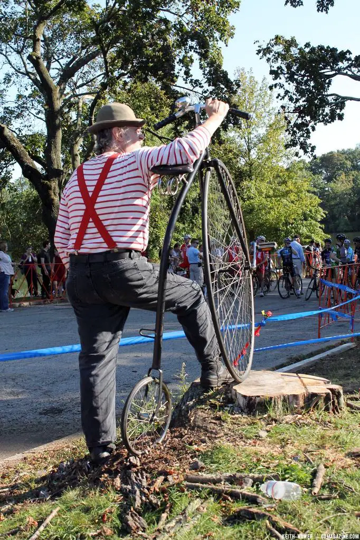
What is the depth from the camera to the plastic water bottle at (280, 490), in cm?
274.4
